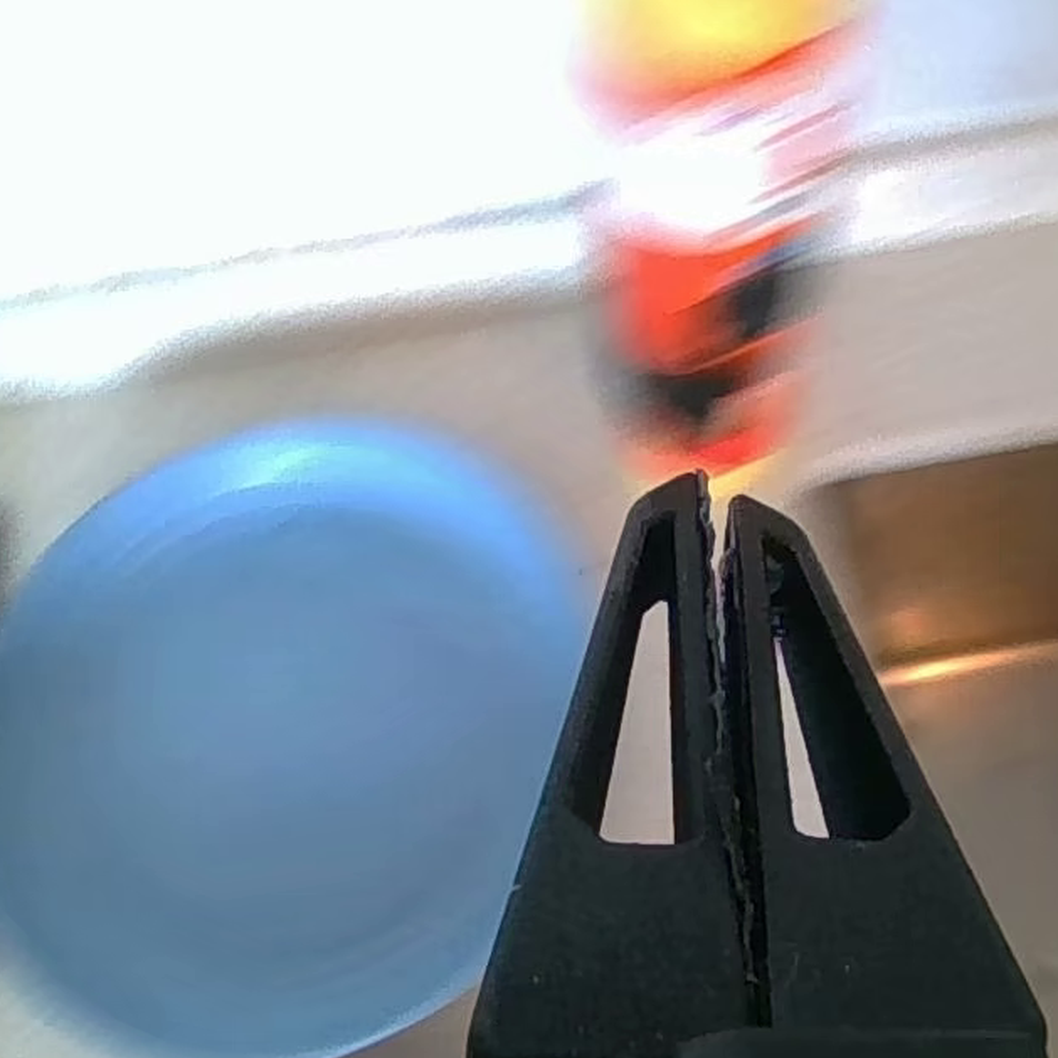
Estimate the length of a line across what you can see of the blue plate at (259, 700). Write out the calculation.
True size ≈ 21.4 cm
Endpoints: (150, 1056), (344, 424)
Apparent size = √((344 - 150)² + (1056 - 424)²) = 661 px
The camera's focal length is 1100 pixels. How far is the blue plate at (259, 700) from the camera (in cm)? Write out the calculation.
Depth = focal length × true size / apparent size = 1100 × 21.4 / 661 = 35.6 cm
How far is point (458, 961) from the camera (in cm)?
31.0
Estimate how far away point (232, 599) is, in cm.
38.9
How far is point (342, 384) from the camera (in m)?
0.436
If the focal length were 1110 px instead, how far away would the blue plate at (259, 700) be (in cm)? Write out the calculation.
Depth = focal length × true size / apparent size = 1110 × 21.4 / 661 = 35.9 cm
